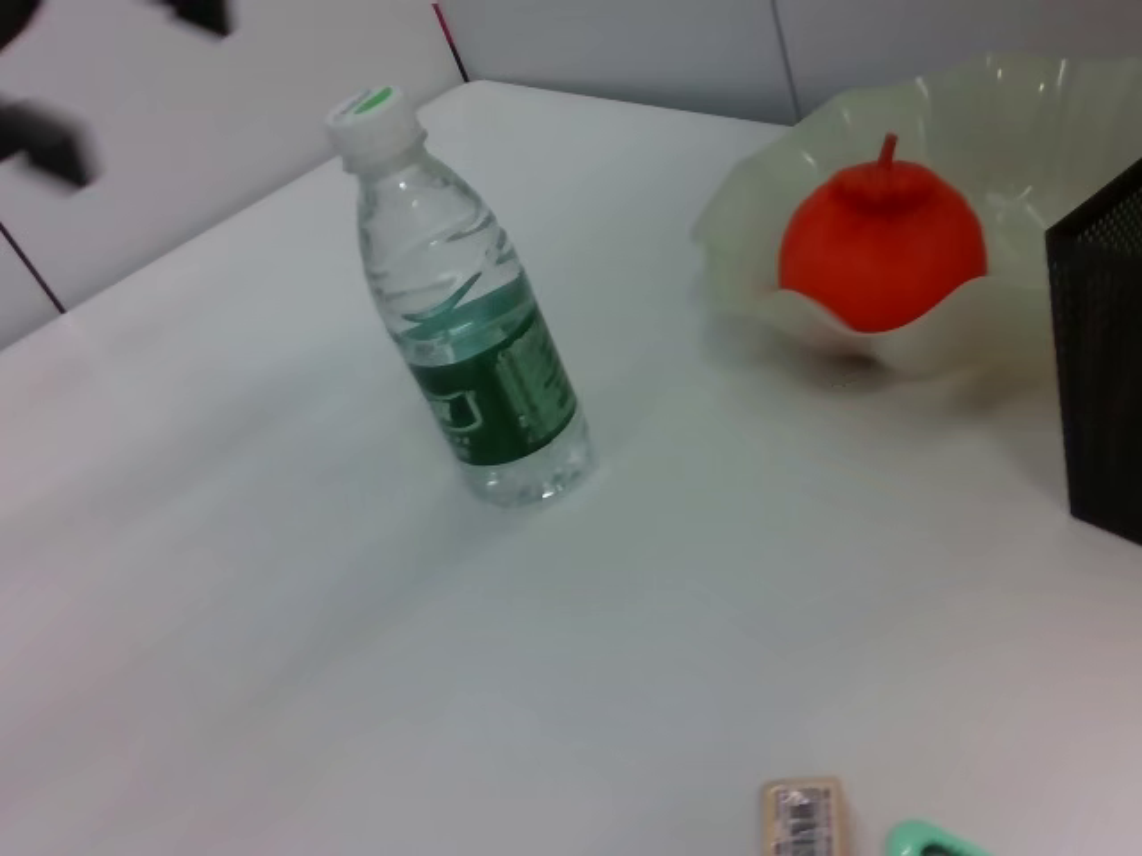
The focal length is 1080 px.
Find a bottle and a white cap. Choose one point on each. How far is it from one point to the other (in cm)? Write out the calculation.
Bottle: pixel (450, 289), depth ≈ 40.5 cm
White cap: pixel (375, 125), depth ≈ 37.9 cm
Difference across the image ≈ 5.8 cm
Depth difference = 40.5 − 37.9 = 2.6 cm
Straight-line distance = √(difference across the image² + depth difference²) = √(5.8² + 2.6²) = 6.4 cm
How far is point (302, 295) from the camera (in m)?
0.731
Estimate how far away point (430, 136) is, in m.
0.901
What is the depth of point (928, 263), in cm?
43.2
